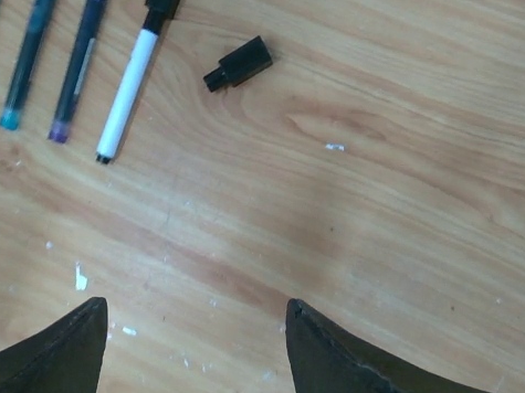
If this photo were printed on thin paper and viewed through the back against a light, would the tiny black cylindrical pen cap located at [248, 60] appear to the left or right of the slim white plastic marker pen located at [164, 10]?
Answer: Left
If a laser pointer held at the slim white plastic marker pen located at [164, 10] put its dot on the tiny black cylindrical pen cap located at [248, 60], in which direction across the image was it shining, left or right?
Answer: Right
